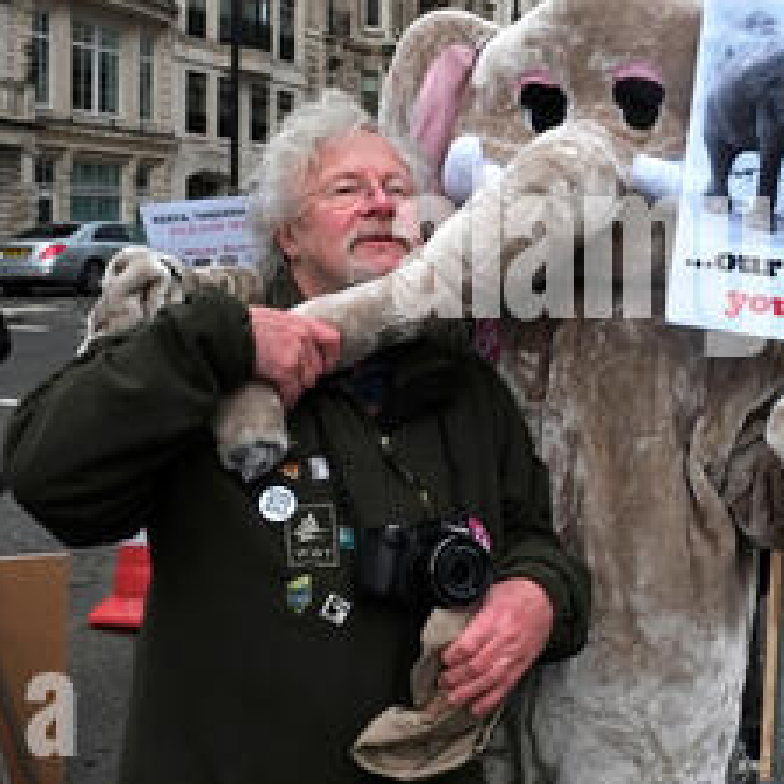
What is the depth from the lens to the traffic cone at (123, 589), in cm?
479.7
